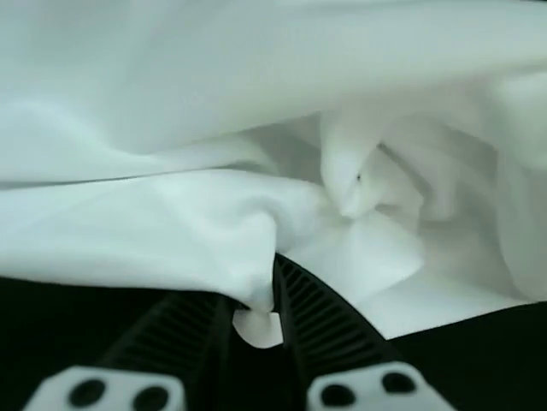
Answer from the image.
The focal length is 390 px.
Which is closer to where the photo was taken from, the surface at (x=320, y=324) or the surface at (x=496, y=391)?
surface at (x=320, y=324)
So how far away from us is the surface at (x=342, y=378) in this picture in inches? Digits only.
3.8
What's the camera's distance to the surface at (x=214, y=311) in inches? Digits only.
5.0
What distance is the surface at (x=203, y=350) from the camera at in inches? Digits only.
4.4
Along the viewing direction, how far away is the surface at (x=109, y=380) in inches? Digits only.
3.7
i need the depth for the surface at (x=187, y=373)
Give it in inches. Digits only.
4.1
